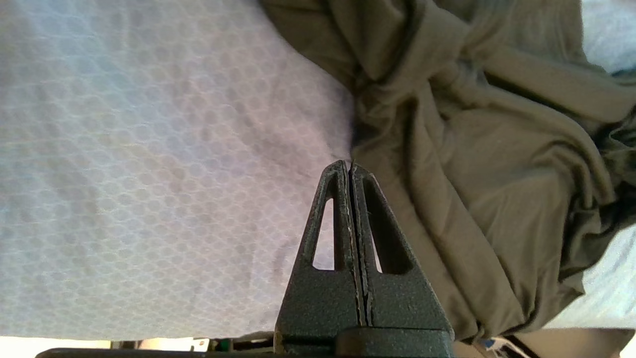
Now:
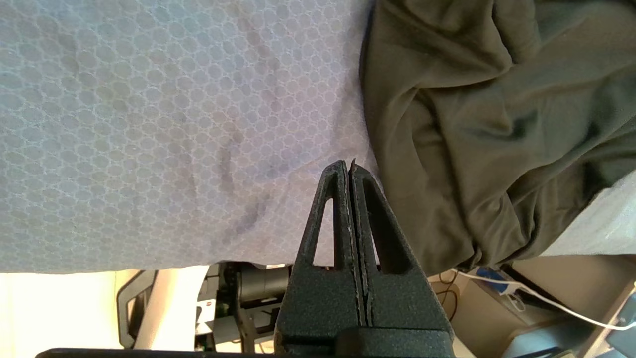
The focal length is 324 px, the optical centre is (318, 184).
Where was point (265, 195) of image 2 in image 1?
hidden
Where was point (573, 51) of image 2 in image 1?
[580, 166]
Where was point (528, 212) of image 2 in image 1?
[530, 297]
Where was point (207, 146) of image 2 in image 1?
[266, 243]
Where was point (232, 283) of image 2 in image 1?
hidden
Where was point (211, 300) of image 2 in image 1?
[206, 338]
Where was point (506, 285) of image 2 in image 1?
[493, 341]
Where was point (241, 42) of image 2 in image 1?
[310, 162]
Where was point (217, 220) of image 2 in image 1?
[259, 301]
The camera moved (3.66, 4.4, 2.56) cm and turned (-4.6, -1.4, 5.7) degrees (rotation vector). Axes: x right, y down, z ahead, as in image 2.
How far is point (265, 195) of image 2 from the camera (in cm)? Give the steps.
Match in image 1: hidden, so can't triangulate
Depth by eye ≈ 21.2 cm
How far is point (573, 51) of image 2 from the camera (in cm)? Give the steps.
Match in image 1: (580, 166)
Lens distortion: small
Without the rotation = (580, 166) rotated by (4.6, 1.4, -5.7) degrees = (592, 112)
Parallax in y = 112 - 51 = 61 px
Pixels from centre = 112 - 184 = -72 px
Depth = (focal length × move down - pixels from centre × move ahead) / parallax = (324 × 4.4 - (-72) × 2.56) / 61 = (1425.6 - (-184.32)) / 61 = 1609.92 / 61 = 26.4 cm
